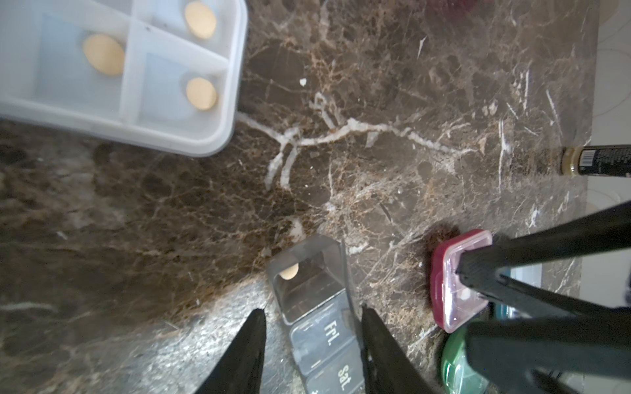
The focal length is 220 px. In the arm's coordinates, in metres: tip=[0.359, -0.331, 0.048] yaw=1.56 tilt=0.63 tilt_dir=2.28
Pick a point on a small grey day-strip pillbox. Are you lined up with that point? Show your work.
Small grey day-strip pillbox: pixel (328, 336)
Where the gripper would land if lowered vertically: (299, 307)
Gap right in the image ≈ 0.014 m
Gap up in the image ≈ -0.017 m
Image right, in the arm's axes = (cos(yaw), sin(yaw)) = (cos(1.56), sin(1.56)) = (0.011, 1.000)
Image up, in the arm's axes = (-sin(yaw), cos(yaw)) = (-1.000, 0.011)
Move = gap right · image right + gap up · image up = 0.014 · (0.011, 1.000) + (-0.017) · (-1.000, 0.011) = (0.017, 0.014) m
Goal = tip + move = (0.359, -0.331) + (0.017, 0.014) = (0.376, -0.317) m
Distance to move = √(0.017² + 0.014²) = 0.022 m
Lined up (within 0.02 m)? 0.022 ≥ 0.02, so no
